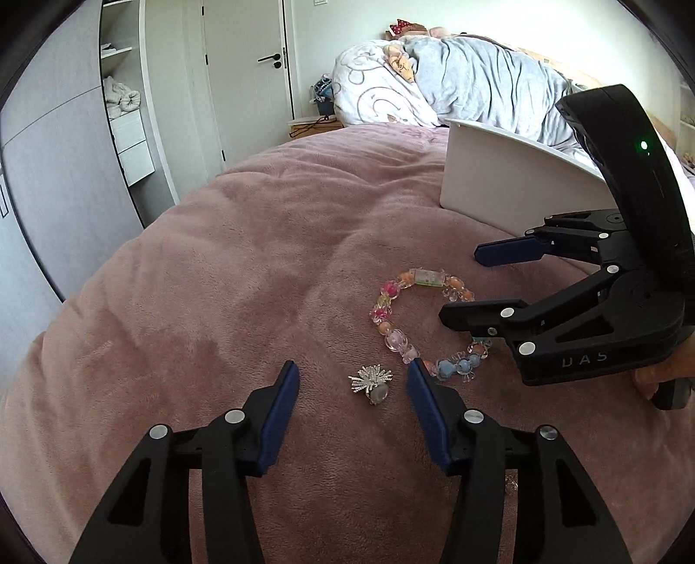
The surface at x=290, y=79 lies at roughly 128 cm from the camera.
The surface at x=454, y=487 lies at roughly 9 cm from the camera.
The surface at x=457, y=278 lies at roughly 17 cm from the camera.
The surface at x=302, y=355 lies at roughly 14 cm from the camera.
